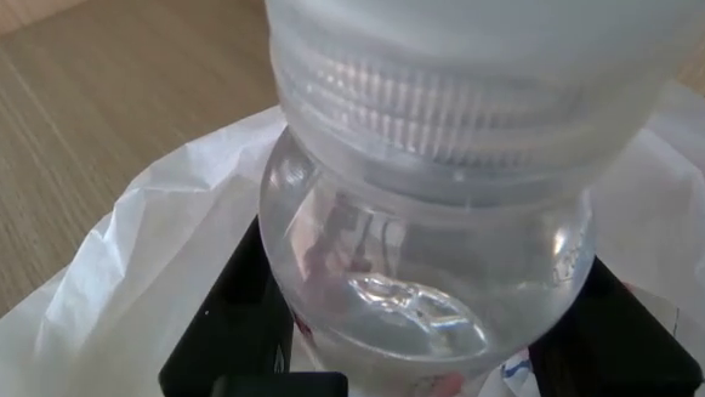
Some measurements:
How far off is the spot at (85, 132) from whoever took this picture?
Relative to the camera, the spot at (85, 132) sits at a depth of 11.5 inches.
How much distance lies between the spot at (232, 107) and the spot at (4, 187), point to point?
From the spot at (232, 107) to the spot at (4, 187) it is 6.3 inches.
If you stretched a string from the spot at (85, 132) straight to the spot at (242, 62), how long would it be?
In the real scene, the spot at (85, 132) and the spot at (242, 62) are separated by 5.1 inches, point to point.
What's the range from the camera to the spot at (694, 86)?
Measured from the camera, the spot at (694, 86) is 9.5 inches away.
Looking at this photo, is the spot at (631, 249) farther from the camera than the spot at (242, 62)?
No.
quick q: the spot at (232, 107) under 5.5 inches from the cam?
No.
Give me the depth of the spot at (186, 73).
From the viewpoint of this photo, the spot at (186, 73) is 12.8 inches away.
